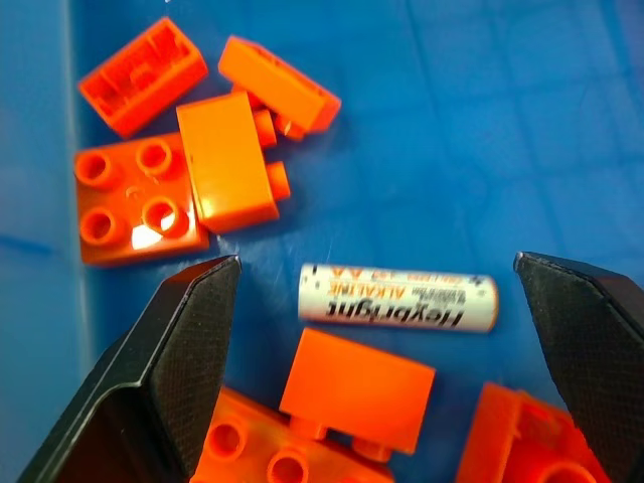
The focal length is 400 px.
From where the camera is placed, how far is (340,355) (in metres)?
0.096

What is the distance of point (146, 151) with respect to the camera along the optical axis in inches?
4.04

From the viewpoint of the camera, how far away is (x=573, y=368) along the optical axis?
78 millimetres

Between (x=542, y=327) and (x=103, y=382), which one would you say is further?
(x=542, y=327)

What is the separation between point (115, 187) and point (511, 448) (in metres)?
0.117

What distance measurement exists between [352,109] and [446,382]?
86 mm

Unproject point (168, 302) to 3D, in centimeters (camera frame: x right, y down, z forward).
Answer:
(-2.7, 1.1, 7.1)

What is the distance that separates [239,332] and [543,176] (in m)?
0.105

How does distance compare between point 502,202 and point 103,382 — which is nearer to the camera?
point 103,382

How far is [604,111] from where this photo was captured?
131 millimetres

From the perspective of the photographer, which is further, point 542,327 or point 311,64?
point 311,64

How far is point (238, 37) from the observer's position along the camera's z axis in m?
0.128

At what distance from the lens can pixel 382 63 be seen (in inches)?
5.13

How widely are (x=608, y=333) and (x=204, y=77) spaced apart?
0.398ft

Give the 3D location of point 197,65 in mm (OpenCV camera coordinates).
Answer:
(-34, -50, 113)

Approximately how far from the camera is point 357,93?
127 mm

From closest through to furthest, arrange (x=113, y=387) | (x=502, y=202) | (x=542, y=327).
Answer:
(x=113, y=387), (x=542, y=327), (x=502, y=202)

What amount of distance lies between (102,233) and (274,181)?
46mm

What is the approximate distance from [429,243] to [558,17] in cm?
9.7

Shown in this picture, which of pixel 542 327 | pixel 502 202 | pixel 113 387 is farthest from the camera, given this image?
pixel 502 202

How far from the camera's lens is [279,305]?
0.111 m

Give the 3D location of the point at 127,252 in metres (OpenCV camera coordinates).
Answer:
(-0.048, 0.003, 0.100)

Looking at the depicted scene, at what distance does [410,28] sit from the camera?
0.134 metres
